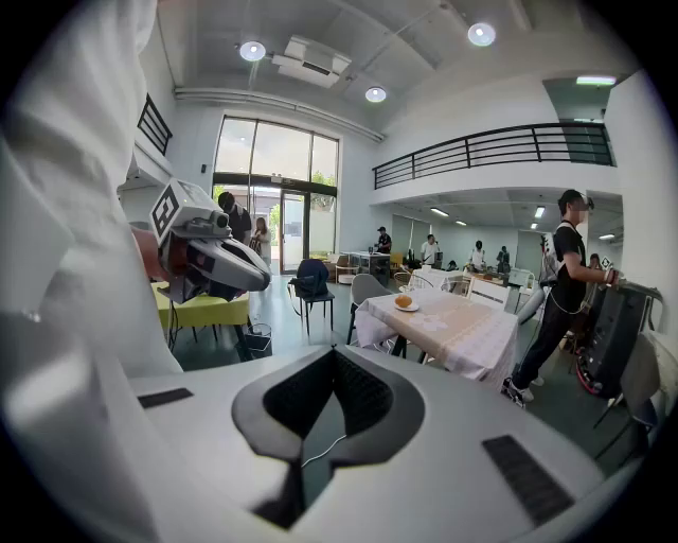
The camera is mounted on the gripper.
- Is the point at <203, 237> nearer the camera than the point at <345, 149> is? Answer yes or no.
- yes
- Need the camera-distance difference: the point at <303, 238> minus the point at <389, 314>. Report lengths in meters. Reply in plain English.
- The point at <303, 238> sits 3.72 m further back.
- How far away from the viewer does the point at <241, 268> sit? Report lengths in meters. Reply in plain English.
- It's 0.16 m away.
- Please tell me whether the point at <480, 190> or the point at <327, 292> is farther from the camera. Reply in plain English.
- Probably the point at <480, 190>.
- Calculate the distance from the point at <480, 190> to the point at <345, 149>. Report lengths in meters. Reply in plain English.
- 3.96 m
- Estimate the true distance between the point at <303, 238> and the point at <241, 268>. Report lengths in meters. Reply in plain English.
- Approximately 4.50 m.
